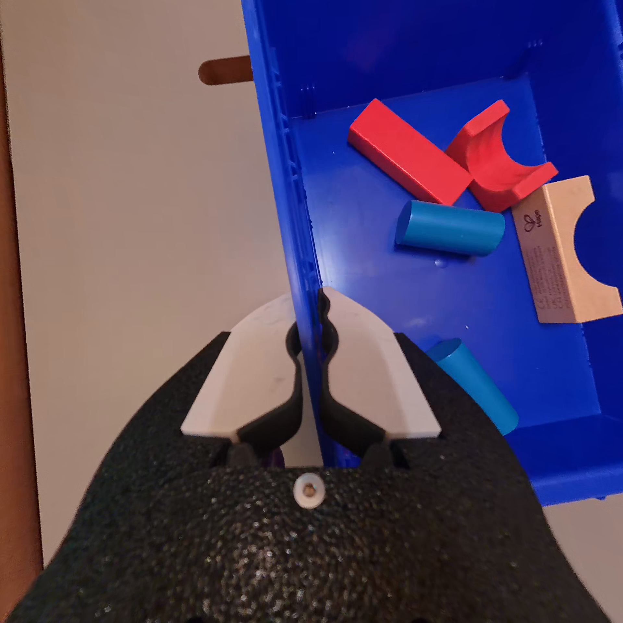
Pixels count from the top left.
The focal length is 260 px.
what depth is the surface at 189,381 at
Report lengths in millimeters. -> 76 millimeters.
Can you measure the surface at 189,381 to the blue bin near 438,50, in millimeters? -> 243 millimeters.
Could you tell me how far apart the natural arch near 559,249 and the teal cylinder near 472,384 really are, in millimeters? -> 102 millimeters.
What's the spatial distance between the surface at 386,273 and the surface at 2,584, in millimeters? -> 345 millimeters.
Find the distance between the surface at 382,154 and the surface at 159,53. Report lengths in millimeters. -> 195 millimeters.
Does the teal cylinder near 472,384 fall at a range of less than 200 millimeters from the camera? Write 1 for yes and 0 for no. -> 1
